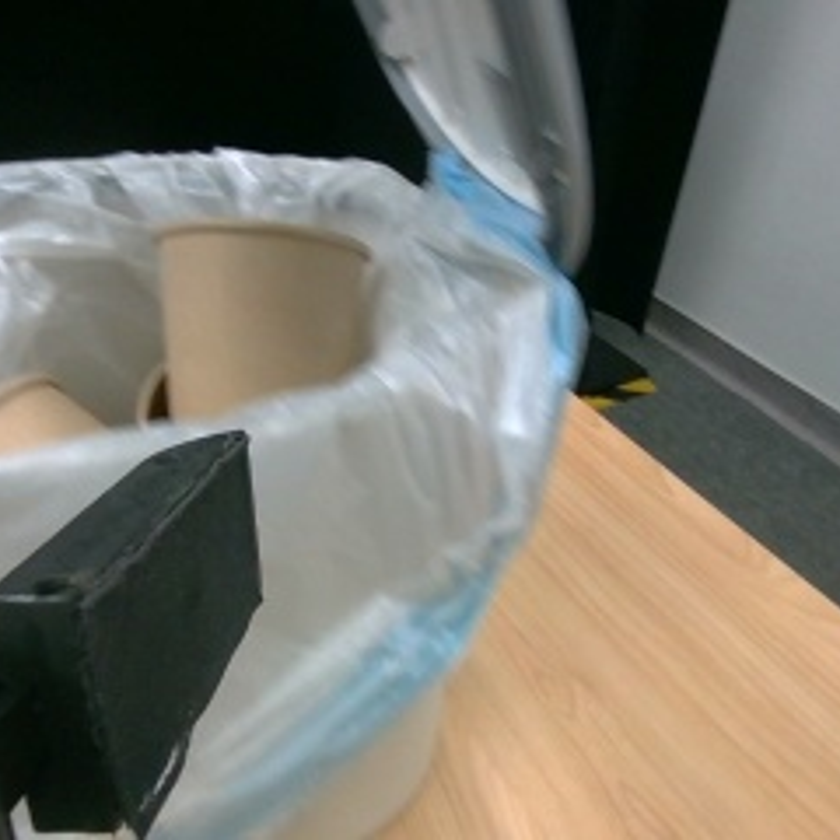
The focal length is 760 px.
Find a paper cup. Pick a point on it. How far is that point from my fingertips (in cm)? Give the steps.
Where the fingertips would meet: pixel (559, 463), depth ≈ 11.2 cm
Paper cup: pixel (260, 281), depth ≈ 23.2 cm
Forward = object depth - fingertip depth = 23.2 - 11.2 = 12.0 cm
Right of the fingertips ≈ -8.1 cm
Down from the fingertips ≈ -4.8 cm
Distance = √(forward² + right² + down²) = √(12.0² + (-8.1)² + (-4.8)²) = 15.3 cm
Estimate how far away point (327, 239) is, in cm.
23.9
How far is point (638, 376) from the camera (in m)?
1.757
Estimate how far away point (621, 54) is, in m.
1.396
